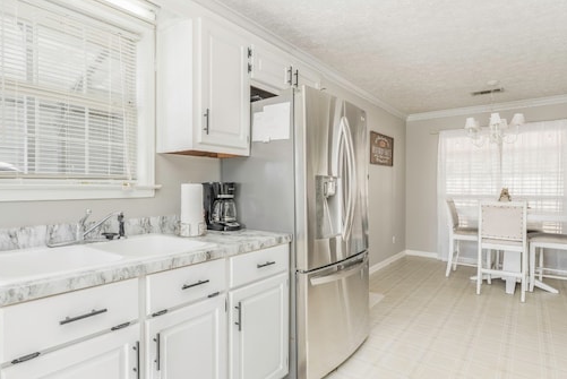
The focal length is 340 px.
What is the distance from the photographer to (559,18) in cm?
261

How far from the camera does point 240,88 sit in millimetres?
2192

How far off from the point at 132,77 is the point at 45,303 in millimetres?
1423

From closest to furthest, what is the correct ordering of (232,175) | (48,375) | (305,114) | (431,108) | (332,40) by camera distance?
(48,375) → (305,114) → (232,175) → (332,40) → (431,108)

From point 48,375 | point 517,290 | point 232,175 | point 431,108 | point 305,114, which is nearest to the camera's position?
point 48,375

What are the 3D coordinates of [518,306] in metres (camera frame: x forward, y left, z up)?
(3.63, -2.37, -1.18)

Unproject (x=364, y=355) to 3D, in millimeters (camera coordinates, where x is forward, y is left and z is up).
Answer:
(2539, -584, -1203)

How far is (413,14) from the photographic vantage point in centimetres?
251

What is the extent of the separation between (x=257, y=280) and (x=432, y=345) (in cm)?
169

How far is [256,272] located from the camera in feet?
6.12

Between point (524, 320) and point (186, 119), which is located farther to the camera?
point (524, 320)

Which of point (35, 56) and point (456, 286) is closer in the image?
point (35, 56)

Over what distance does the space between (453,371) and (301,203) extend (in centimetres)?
154

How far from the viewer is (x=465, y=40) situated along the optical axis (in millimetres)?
2966

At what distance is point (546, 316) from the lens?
11.0 ft

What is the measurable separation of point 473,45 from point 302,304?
8.78ft

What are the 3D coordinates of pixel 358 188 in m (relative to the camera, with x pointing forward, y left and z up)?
(2.50, -0.53, 0.01)

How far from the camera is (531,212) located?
4.57 meters

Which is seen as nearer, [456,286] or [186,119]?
[186,119]

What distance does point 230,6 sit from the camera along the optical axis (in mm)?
2378

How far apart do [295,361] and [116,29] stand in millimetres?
2202

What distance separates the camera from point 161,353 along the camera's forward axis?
1365mm

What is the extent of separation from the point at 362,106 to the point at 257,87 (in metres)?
2.65
